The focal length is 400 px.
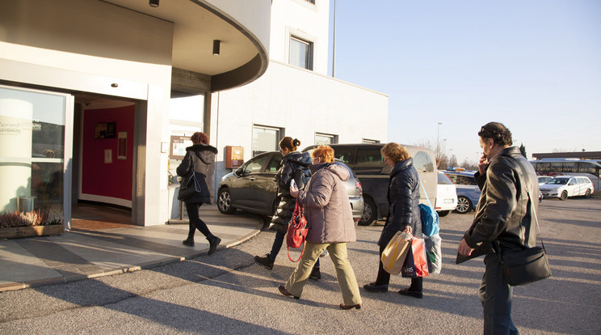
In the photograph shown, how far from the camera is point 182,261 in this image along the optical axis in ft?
18.7

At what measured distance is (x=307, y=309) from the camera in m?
4.13

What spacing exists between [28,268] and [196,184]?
230 cm

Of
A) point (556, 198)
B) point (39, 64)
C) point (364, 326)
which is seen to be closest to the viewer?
point (364, 326)

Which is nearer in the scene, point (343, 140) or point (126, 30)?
point (126, 30)

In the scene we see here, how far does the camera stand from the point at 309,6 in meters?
19.8

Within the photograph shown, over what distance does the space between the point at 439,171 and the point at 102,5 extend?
9445 mm

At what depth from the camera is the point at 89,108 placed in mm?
11305

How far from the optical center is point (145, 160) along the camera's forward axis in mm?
7988

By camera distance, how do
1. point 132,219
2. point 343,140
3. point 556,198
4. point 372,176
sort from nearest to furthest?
point 132,219, point 372,176, point 343,140, point 556,198

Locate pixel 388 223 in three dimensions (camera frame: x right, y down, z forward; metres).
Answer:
(1.01, 0.65, 4.64)

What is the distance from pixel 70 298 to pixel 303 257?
7.86ft

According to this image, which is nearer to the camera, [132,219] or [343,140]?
[132,219]

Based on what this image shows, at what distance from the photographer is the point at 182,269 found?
5309 mm

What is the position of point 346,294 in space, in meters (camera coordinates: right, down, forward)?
(0.47, 1.29, 4.10)

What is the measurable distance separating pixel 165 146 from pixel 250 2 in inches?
131

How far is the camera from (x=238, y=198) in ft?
32.4

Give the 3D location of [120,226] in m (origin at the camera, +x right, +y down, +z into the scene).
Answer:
(-3.56, 1.16, 7.99)

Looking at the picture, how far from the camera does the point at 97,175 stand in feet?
35.9

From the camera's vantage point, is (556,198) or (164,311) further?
(556,198)

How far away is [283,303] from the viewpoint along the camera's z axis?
429cm

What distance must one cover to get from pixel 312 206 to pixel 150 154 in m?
5.08

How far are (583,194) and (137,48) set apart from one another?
28726 millimetres
